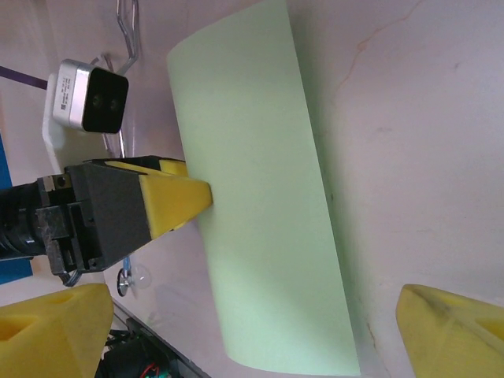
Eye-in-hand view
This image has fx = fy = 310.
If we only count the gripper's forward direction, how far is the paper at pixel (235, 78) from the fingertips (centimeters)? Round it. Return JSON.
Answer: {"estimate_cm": 10}
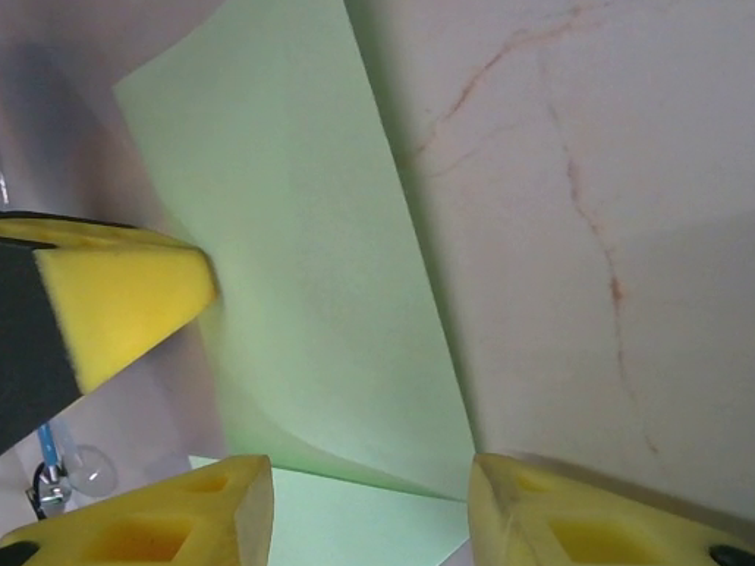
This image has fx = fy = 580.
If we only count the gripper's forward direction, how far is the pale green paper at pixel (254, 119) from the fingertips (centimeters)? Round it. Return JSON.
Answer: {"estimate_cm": 5}
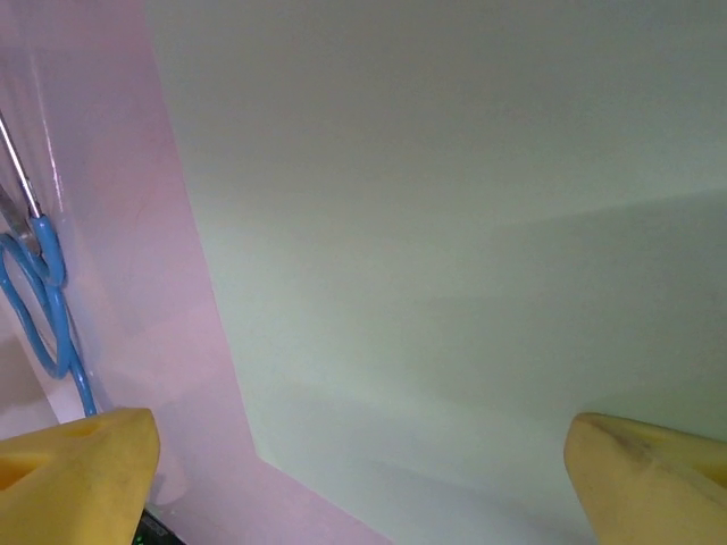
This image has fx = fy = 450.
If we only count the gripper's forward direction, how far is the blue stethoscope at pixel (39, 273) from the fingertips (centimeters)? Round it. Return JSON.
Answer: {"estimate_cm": 21}
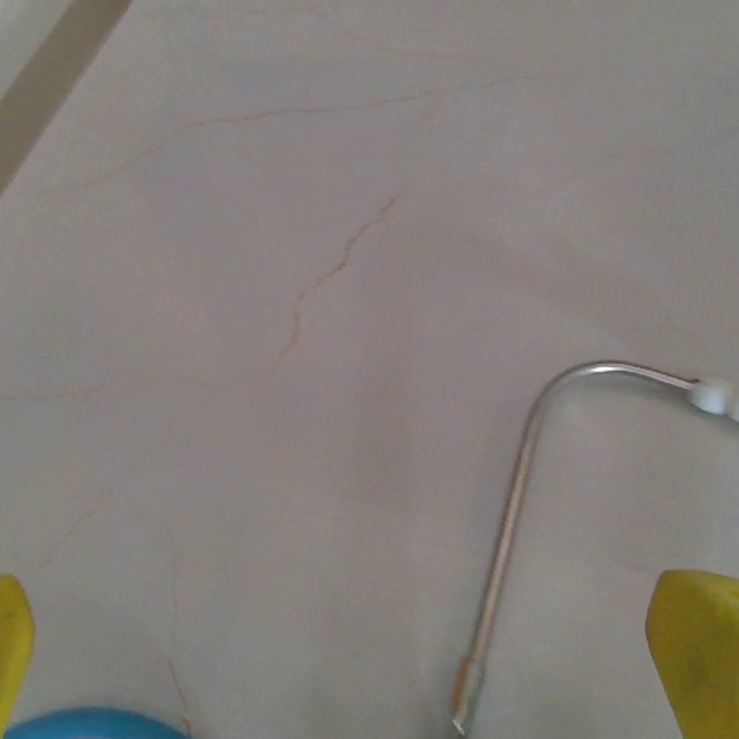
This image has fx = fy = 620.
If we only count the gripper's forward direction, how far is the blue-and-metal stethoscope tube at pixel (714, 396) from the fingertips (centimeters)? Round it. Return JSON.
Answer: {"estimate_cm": 11}
